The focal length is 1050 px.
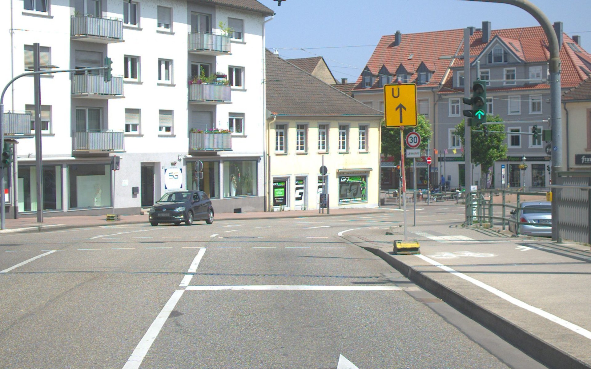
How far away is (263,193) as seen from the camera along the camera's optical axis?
66004 millimetres

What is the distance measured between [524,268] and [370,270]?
8.93 ft

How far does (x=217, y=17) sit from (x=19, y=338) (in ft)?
174

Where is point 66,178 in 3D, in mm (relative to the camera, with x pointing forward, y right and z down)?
(51968, -11194, -127)

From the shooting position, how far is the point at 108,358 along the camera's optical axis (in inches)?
339

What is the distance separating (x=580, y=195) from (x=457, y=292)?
21.9 feet

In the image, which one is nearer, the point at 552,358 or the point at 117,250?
the point at 552,358

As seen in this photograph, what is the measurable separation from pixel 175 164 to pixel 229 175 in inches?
195

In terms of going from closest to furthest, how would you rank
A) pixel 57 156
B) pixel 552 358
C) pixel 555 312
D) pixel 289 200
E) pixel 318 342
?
pixel 552 358
pixel 318 342
pixel 555 312
pixel 57 156
pixel 289 200

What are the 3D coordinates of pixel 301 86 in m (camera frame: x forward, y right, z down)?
(72.10, 0.52, -6.42)

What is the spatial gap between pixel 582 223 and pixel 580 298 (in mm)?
7055

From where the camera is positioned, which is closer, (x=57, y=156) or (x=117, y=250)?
(x=117, y=250)

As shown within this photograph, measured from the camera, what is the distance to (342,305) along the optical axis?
12266 mm

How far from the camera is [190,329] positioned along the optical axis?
10331 mm

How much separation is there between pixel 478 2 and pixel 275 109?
45.0 meters

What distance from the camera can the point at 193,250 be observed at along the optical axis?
67.2 feet

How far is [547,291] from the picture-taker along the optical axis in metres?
12.2

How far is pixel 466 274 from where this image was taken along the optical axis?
47.7 feet

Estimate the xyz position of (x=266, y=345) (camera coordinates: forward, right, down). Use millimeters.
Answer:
(9284, -235, 1442)

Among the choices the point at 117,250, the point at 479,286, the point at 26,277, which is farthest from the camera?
the point at 117,250

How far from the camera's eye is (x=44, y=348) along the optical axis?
29.6 ft

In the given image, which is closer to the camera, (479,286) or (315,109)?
(479,286)

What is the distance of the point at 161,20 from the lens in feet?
187
